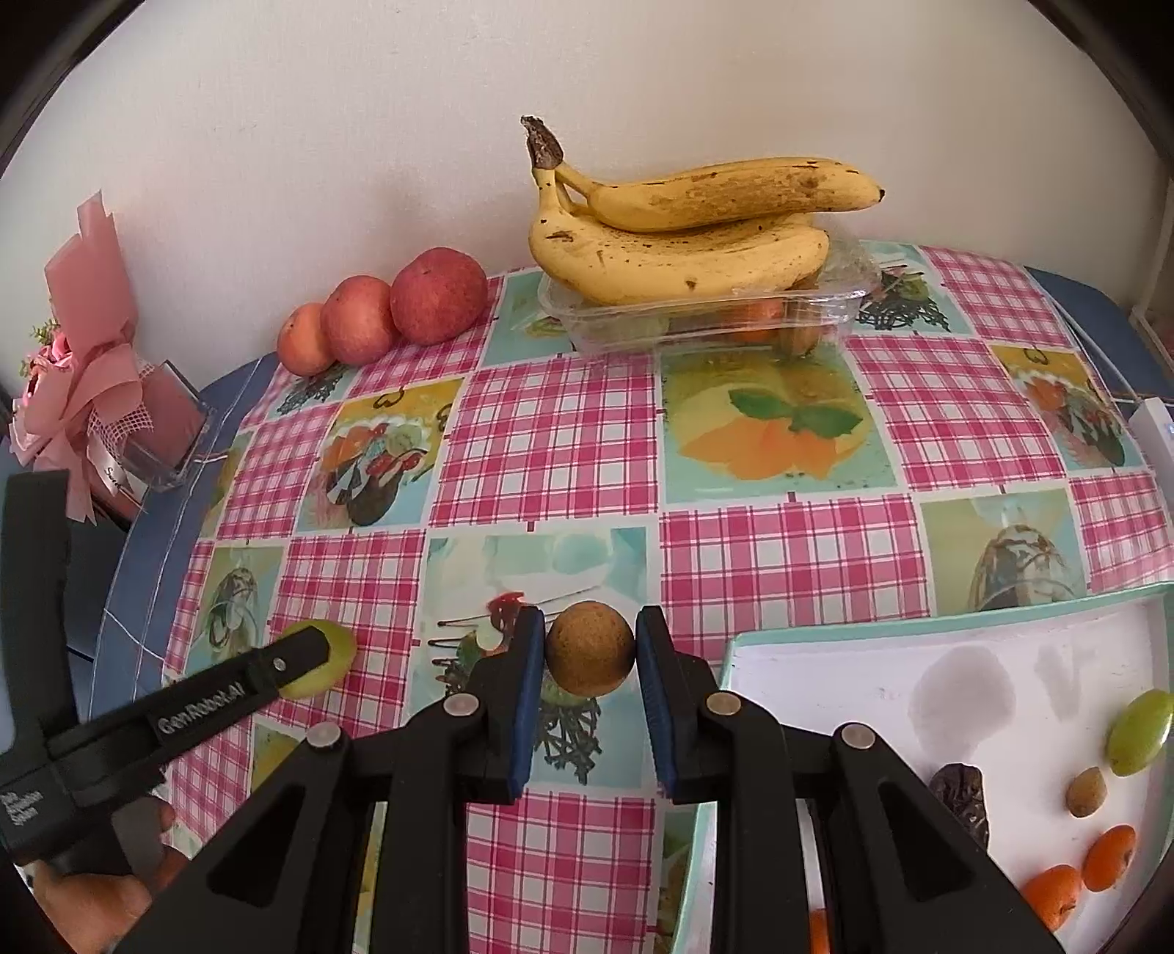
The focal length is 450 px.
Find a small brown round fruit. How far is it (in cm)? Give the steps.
Location: (588, 641)
Edges: (550, 630), (630, 670)
Span in the image = √((630 − 550)² + (670 − 630)²) = 89 px
Real span ≈ 2.4 cm
Distance from the camera = focal length × real span / span in the image = 450 × 2.4 / 89 = 12.1 cm
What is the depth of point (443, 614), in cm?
21.1
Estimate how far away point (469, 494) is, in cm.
23.9
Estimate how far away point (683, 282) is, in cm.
19.9
